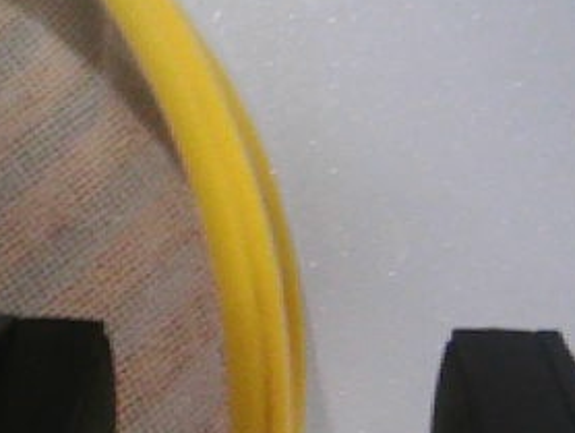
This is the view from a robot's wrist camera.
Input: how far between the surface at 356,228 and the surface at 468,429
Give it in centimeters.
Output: 9.8
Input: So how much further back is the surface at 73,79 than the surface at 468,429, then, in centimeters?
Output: 6.7
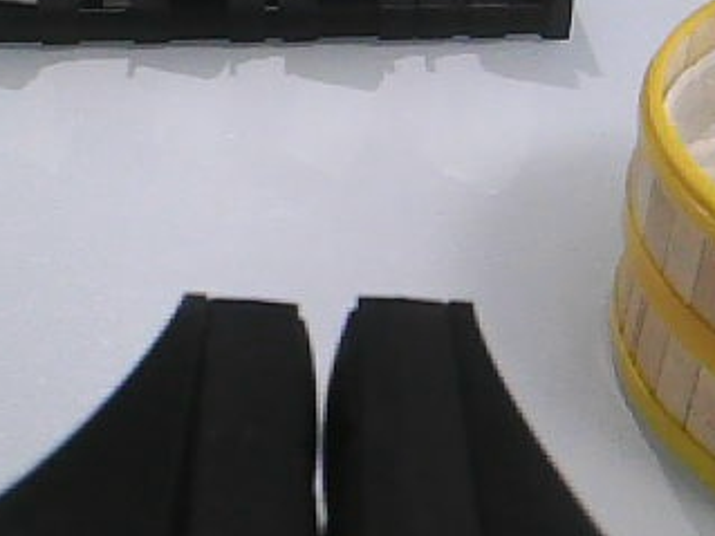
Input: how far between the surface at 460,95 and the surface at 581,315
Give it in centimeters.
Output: 18.5
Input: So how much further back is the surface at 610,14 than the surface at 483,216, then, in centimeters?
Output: 15.3
